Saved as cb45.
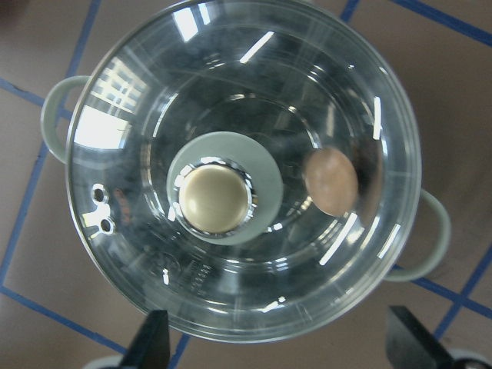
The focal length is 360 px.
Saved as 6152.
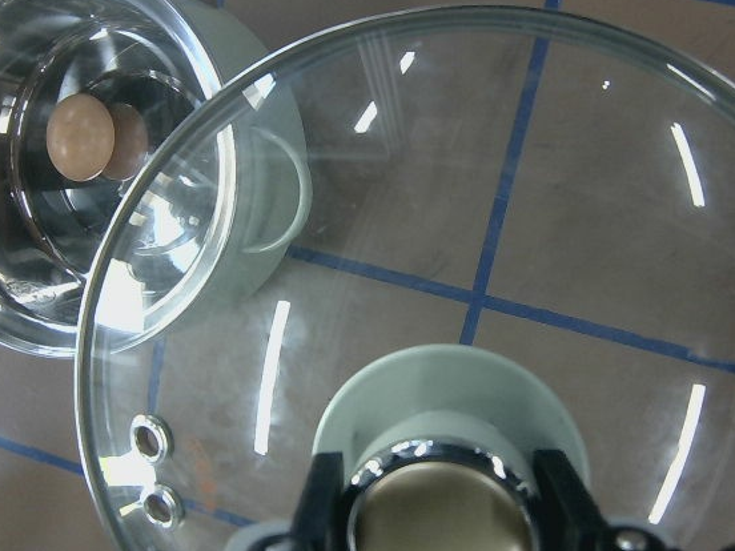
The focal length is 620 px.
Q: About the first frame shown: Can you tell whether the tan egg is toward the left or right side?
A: Right.
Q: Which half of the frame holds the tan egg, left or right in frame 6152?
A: Left.
